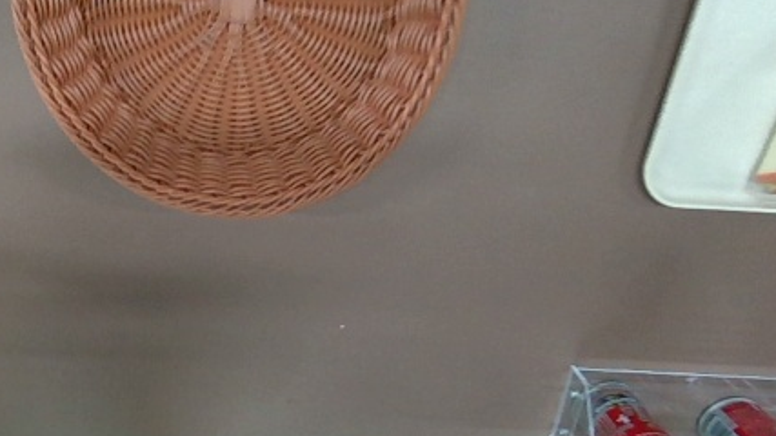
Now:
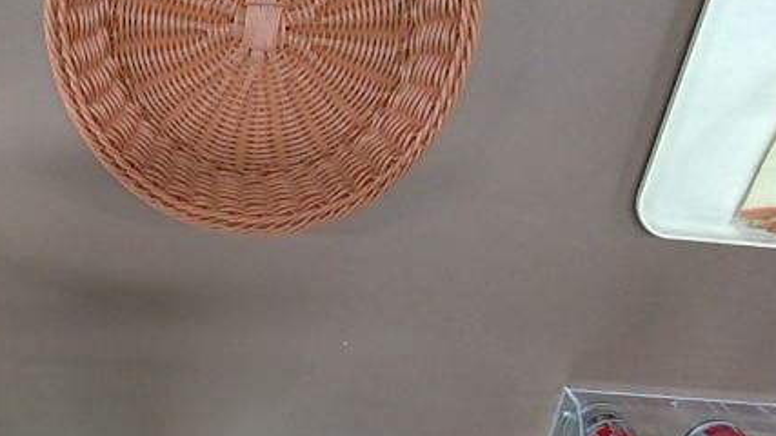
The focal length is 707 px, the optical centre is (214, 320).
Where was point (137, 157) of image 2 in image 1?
[115, 140]
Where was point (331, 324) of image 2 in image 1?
[326, 307]
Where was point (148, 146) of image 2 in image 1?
[126, 128]
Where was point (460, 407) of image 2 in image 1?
[463, 390]
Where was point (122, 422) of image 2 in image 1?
[117, 412]
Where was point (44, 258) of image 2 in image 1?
[29, 248]
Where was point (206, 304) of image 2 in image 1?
[196, 290]
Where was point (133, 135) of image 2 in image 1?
[111, 117]
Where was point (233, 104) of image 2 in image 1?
[213, 81]
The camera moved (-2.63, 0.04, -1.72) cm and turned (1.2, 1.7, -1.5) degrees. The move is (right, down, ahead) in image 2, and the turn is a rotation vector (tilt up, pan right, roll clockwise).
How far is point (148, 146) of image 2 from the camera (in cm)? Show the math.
Match in image 1: (126, 128)
Lens distortion: small
Without the rotation = (126, 128) rotated by (-1.2, -1.7, 1.5) degrees = (110, 141)
Parallax in x = 110 - 148 = -38 px
Pixels from centre = 110 - 214 = -104 px
Depth = (focal length * move right - pixels from centre * move ahead) / parallax = (707 * (-2.63) - (-104) * (-1.72)) / (-38) = (-1859.41 - 178.88) / (-38) = -2038.29 / (-38) = 53.6 cm
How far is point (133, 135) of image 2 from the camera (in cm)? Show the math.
Match in image 1: (111, 117)
Lens distortion: small
Without the rotation = (111, 117) rotated by (-1.2, -1.7, 1.5) degrees = (95, 129)
Parallax in x = 95 - 133 = -38 px
Pixels from centre = 95 - 214 = -119 px
Depth = (focal length * move right - pixels from centre * move ahead) / parallax = (707 * (-2.63) - (-119) * (-1.72)) / (-38) = (-1859.41 - 204.68) / (-38) = -2064.09 / (-38) = 54.3 cm
